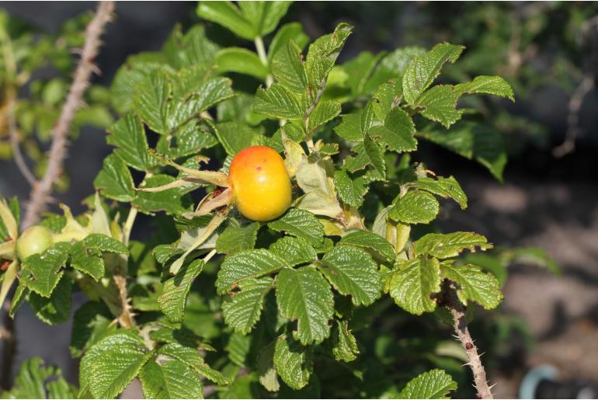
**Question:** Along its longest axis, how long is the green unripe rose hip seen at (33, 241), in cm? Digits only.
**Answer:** 1.4

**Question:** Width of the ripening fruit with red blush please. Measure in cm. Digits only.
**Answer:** 2.2

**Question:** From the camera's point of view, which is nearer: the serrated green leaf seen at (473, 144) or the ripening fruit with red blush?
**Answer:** ripening fruit with red blush

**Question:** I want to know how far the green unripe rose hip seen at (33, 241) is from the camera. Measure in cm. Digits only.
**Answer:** 33.3

